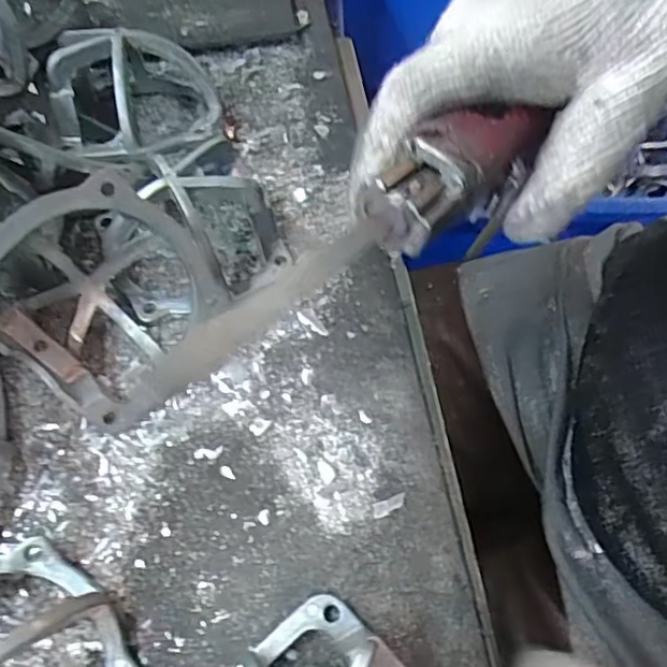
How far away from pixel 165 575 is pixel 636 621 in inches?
9.40

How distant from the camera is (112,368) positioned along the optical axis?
26.7 cm

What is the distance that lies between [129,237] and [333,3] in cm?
53.9

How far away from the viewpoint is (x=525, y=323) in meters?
0.382

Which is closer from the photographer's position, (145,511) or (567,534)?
(145,511)

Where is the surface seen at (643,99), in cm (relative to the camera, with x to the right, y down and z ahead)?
(10.4, -7.8, 22.1)

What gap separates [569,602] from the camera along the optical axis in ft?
1.072

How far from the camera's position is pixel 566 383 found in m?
0.369

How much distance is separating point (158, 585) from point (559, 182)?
20.1 cm

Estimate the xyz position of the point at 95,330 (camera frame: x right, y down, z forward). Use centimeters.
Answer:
(-10.6, -0.1, 27.7)

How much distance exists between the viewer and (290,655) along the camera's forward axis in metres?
0.210

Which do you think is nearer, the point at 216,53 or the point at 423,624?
the point at 423,624

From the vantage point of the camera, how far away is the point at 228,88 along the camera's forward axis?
0.352 metres

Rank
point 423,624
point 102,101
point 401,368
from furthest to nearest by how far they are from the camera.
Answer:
1. point 102,101
2. point 401,368
3. point 423,624

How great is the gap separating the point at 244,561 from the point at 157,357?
0.095m

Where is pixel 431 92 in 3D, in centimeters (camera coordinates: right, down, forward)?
(3.2, -7.9, 21.4)

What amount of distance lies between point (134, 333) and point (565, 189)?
178mm

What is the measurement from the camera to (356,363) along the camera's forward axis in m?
0.269

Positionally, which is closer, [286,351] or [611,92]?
[611,92]

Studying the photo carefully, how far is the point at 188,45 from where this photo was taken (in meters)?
0.360

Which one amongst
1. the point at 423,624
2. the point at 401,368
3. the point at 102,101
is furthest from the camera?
the point at 102,101

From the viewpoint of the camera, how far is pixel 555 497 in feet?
1.132

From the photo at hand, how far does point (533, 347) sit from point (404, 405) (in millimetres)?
149
